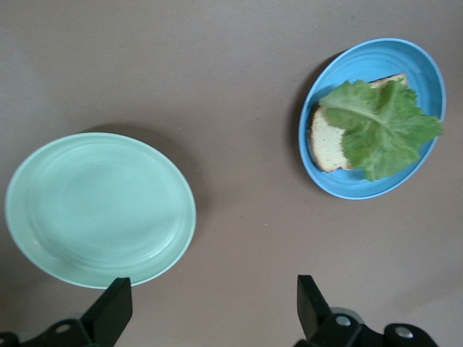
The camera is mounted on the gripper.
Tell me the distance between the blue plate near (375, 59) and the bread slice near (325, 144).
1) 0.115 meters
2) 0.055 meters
1) 0.115 meters
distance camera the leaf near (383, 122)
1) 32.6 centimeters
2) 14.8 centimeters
1) 32.6 centimeters
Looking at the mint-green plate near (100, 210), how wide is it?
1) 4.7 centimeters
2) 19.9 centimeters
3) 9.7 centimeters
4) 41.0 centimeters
2) 19.9 centimeters
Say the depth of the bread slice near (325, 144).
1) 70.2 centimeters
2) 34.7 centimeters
2) 34.7 centimeters
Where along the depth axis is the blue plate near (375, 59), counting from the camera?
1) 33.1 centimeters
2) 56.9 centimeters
1) 33.1 centimeters
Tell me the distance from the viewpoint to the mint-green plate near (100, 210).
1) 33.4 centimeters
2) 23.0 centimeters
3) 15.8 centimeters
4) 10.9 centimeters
1) 33.4 centimeters
